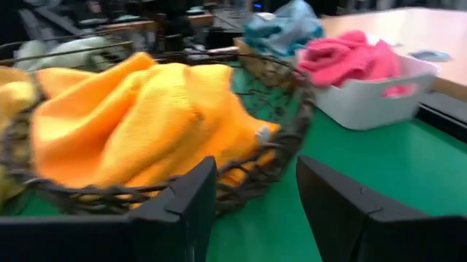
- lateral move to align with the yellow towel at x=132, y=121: left: 10 cm
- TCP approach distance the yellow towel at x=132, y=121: 10 cm
